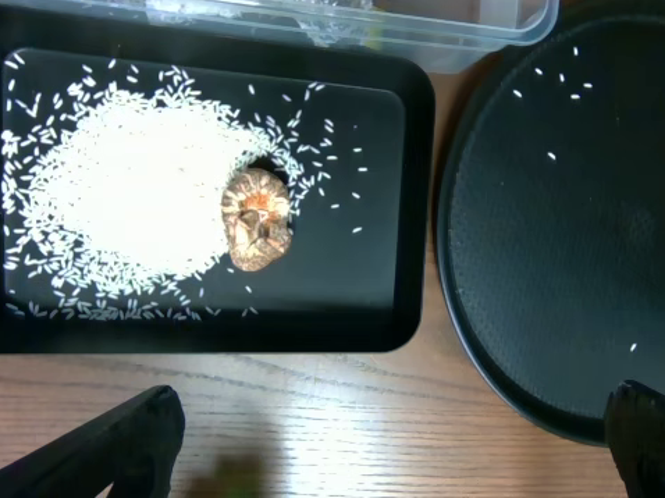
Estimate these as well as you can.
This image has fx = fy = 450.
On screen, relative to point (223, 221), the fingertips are lower.
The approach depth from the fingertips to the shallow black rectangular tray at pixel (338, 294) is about 205 millimetres.
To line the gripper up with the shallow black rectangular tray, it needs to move 41 millimetres to the left.
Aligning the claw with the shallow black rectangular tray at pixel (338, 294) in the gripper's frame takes 41 millimetres to the left and 100 millimetres down.
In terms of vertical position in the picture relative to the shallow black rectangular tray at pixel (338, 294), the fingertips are further down.
